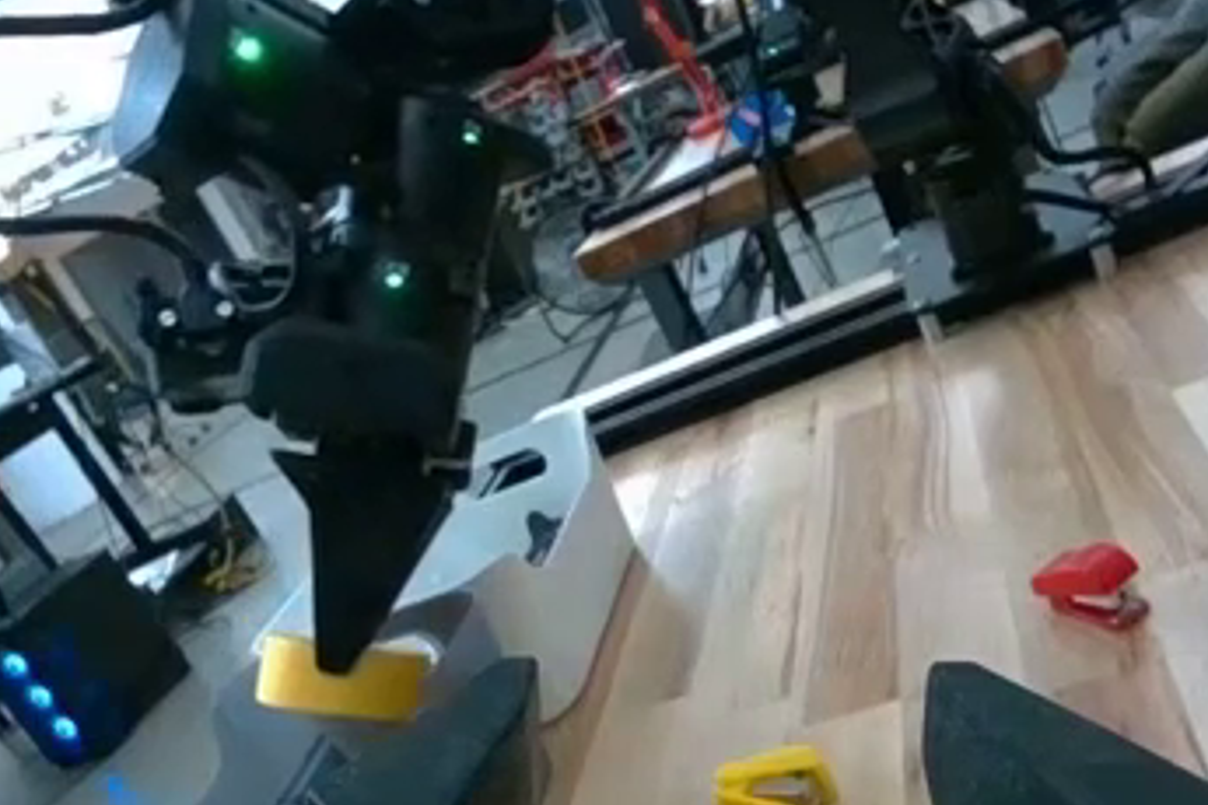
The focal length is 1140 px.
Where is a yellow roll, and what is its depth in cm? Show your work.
Pixel: (379, 694)
Opposite edges: (261, 670), (422, 688)
Span in the image = sqrt((422 - 261)^2 + (688 - 670)^2) = 162 px
Real span ≈ 5.8 cm
Distance from the camera = focal length * real span / span in the image = 1140 * 5.8 / 162 = 40.8 cm
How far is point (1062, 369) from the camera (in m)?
0.595
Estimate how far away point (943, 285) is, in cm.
72.4
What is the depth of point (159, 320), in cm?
38.7
